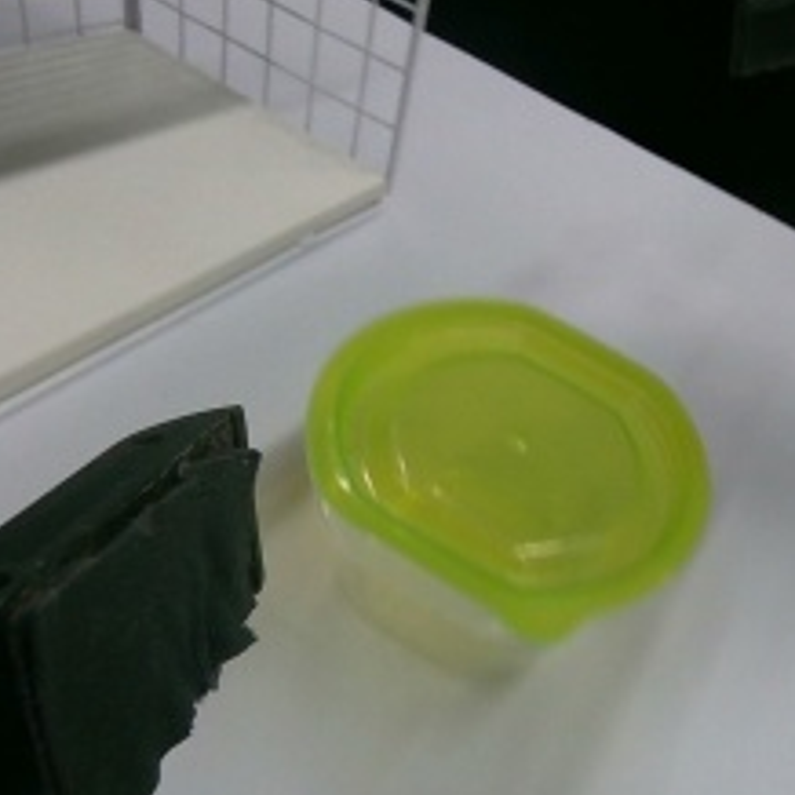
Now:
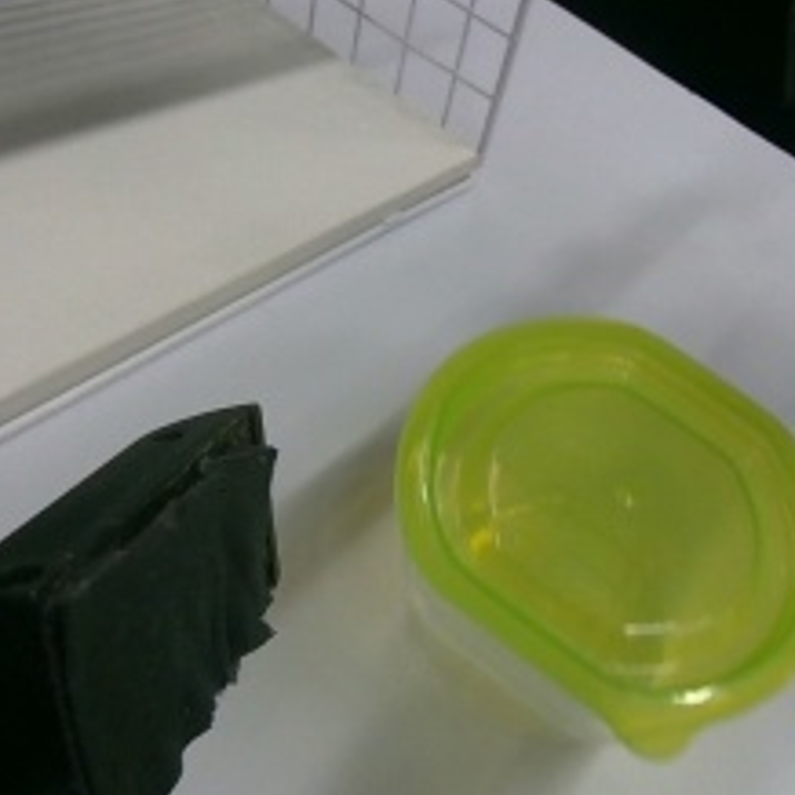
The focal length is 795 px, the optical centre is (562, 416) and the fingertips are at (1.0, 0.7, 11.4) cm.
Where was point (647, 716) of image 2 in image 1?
[541, 610]
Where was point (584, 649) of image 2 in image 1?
[492, 567]
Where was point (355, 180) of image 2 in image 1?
[271, 206]
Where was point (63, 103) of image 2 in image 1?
out of view
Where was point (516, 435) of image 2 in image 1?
[415, 401]
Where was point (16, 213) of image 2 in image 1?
out of view
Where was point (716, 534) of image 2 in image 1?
[601, 468]
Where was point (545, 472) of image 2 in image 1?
[445, 430]
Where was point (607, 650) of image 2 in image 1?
[511, 566]
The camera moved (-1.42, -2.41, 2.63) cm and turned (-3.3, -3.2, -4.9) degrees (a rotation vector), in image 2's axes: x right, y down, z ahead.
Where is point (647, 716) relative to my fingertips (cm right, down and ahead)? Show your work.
In image 1: (541, 610)
Lens distortion: small
With the camera's turn undone = (541, 610) rotated by (3.3, 3.2, 4.9) degrees = (571, 561)
Disparity in y = 561 - 716 = -155 px
Pixels from centre = 561 - 416 = 145 px
Depth = (focal length · move down - pixels from centre · move ahead) / disparity = (795 · (-2.41) - 145 · 2.63) / (-155) = (-1915.95 - 381.35) / (-155) = -2297.3 / (-155) = 14.8 cm
Right of the camera = (x - centre x) · depth / focal length = (647 - 562) · 14.8 / 795 = 1.6 cm
Down from the camera = (y - centre y) · depth / focal length = (716 - 416) · 14.8 / 795 = 5.6 cm
Offset = (right, down, depth) - fingertips = (1.6, 5.6, 14.8) - (1.0, 0.7, 11.4) = (0.6, 4.9, 3.4) cm
If I closed now, would that point be between the fingertips? no
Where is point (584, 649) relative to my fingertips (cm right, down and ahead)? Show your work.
In image 1: (492, 567)
Lens distortion: small
With the camera's turn undone = (492, 567) rotated by (3.3, 3.2, 4.9) degrees = (526, 515)
Disparity in y = 515 - 649 = -134 px
Pixels from centre = 515 - 416 = 99 px
Depth = (focal length · move down - pixels from centre · move ahead) / disparity = (795 · (-2.41) - 99 · 2.63) / (-134) = (-1915.95 - 260.37) / (-134) = -2176.32 / (-134) = 16.2 cm
Right of the camera = (x - centre x) · depth / focal length = (584 - 562) · 16.2 / 795 = 0.4 cm
Down from the camera = (y - centre y) · depth / focal length = (649 - 416) · 16.2 / 795 = 4.7 cm
Offset = (right, down, depth) - fingertips = (0.4, 4.7, 16.2) - (1.0, 0.7, 11.4) = (-0.6, 4.0, 4.8) cm
If I closed now, would that point be between the fingertips? no
